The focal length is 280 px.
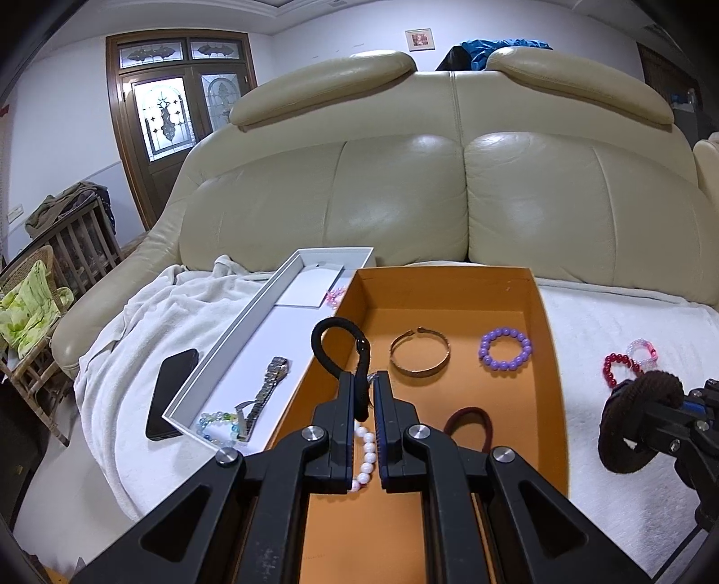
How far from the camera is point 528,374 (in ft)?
0.74

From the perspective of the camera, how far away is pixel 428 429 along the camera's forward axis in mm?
80

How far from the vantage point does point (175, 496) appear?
47 mm

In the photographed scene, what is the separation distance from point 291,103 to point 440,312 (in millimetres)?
616

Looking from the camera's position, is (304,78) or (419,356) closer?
(419,356)

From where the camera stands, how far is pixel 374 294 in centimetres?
33.6

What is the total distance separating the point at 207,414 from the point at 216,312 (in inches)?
8.22

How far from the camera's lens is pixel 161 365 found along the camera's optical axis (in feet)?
1.10

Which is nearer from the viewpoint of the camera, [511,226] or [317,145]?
[511,226]

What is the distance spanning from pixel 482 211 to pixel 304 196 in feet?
1.05

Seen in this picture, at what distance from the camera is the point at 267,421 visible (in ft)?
0.81

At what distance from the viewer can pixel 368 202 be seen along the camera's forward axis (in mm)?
445

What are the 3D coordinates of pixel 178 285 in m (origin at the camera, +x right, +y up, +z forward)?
(-0.453, 0.058, 0.584)

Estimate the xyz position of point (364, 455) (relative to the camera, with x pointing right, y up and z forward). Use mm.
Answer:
(4, -122, 207)

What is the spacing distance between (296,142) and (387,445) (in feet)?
2.24

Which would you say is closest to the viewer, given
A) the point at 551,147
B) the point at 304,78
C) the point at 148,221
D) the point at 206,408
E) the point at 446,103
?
the point at 206,408

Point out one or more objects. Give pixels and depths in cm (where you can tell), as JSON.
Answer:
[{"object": "purple bead bracelet", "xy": [505, 348]}, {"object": "orange box", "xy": [550, 360], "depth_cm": 18.0}, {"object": "long white box", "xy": [216, 355], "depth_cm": 29.7}, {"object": "maroon hair tie", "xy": [469, 425]}, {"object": "gold bangle", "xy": [419, 355]}, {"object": "pink bracelet", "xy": [336, 297]}]

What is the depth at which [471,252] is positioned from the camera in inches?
16.90
